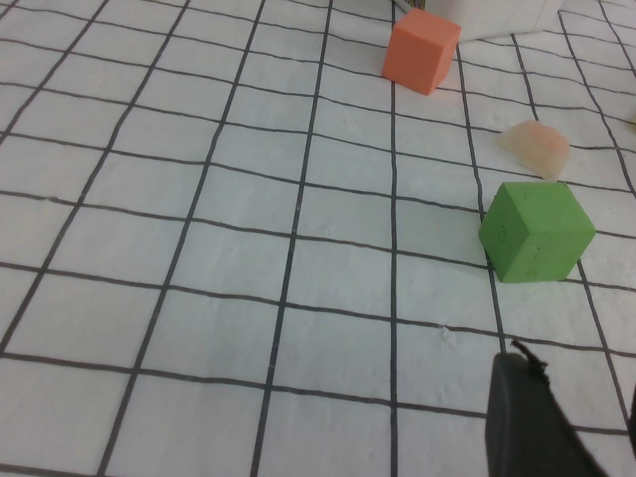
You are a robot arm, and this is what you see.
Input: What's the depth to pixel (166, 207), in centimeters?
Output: 28.6 cm.
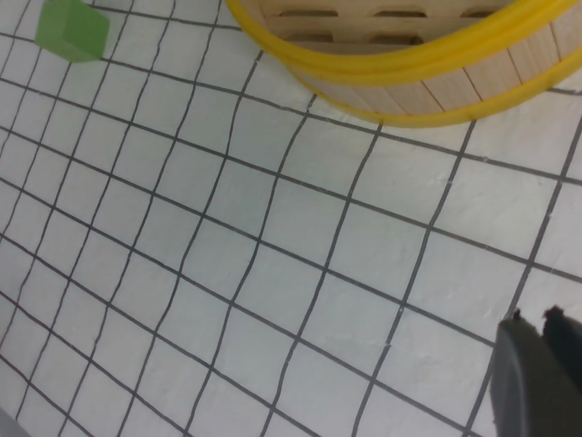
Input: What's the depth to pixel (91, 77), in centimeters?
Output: 44.3 cm.
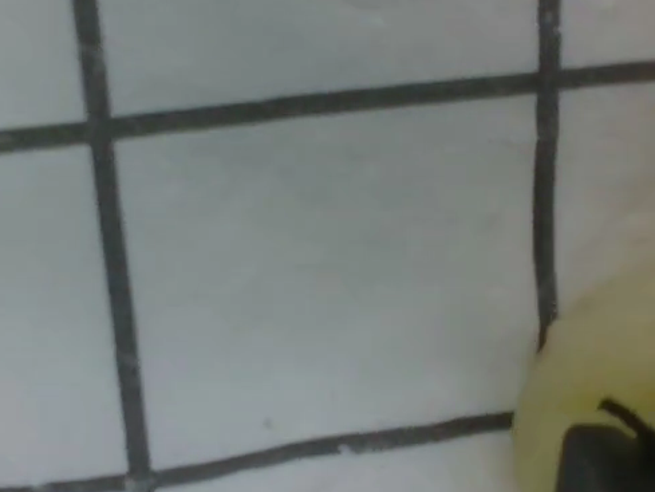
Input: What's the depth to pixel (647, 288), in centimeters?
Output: 13.8 cm.
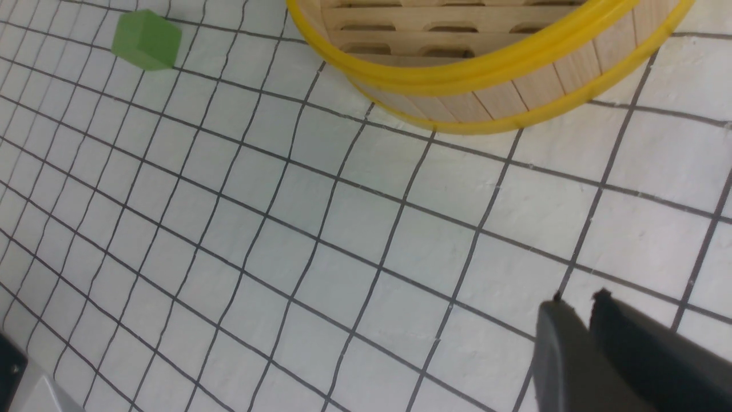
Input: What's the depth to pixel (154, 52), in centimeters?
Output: 41.9 cm.
